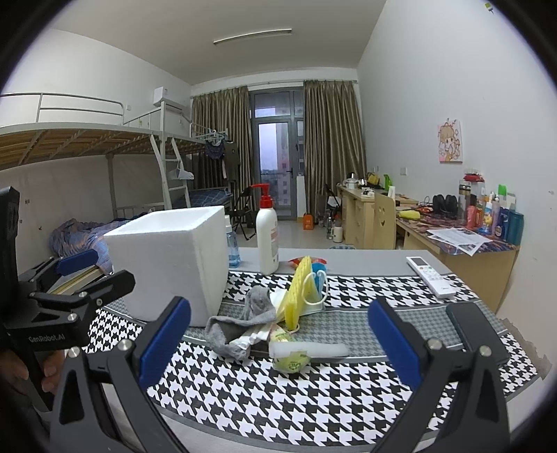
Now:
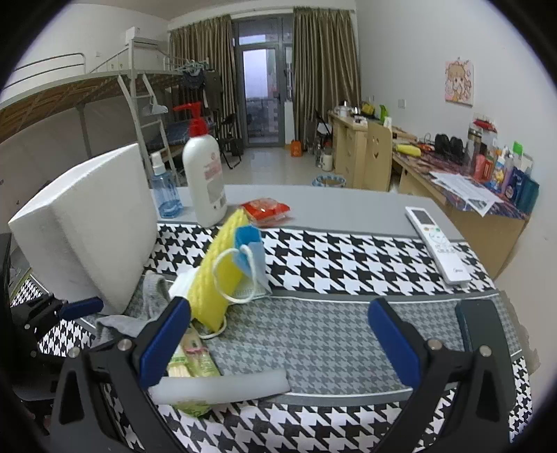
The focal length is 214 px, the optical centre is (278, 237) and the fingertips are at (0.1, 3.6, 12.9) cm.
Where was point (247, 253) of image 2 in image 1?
[319, 277]
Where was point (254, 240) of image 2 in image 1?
[323, 270]
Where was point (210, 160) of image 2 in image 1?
[274, 226]
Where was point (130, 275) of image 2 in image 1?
[218, 299]
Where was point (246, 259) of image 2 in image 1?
[318, 281]
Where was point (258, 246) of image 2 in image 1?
[323, 274]
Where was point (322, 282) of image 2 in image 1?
[355, 303]
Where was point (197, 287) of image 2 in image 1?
[292, 294]
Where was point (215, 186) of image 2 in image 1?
[275, 245]
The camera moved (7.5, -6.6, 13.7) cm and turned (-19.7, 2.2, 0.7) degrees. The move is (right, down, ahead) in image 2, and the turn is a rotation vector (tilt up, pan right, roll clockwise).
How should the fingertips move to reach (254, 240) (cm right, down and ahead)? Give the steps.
In image 1: (323, 270)
Lens distortion: small
With the camera's turn undone = (323, 270) rotated by (19.7, -2.2, -0.7) degrees = (315, 195)
Parallax in x = 315 - 254 = 61 px
Pixels from centre = 315 - 278 = 37 px
Depth = (focal length * move right - pixels from centre * move ahead) / parallax = (214 * 7.5 - 37 * 13.7) / 61 = (1605 - 506.9) / 61 = 1098.1 / 61 = 18.0 cm
Right of the camera = (x - centre x) * depth / focal length = (254 - 278) * 18.0 / 214 = -2.0 cm
Down from the camera = (y - centre y) * depth / focal length = (240 - 237) * 18.0 / 214 = 0.3 cm
From the fingertips = (right, down, depth) - fingertips = (-2.0, 0.3, 18.0) - (0.1, 3.6, 12.9) = (-2.1, -3.3, 5.1) cm
Would the fingertips close on that exact spot? no
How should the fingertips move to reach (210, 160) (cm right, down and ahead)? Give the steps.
In image 1: (274, 226)
Lens distortion: too large to triangulate
Depth ≈ 29.1 cm
Right of the camera ≈ -10.1 cm
Down from the camera ≈ -11.4 cm
From the fingertips = (right, down, depth) - fingertips = (-10.1, -11.4, 29.1) - (0.1, 3.6, 12.9) = (-10.2, -15.0, 16.2) cm
Would the fingertips close on that exact spot? no
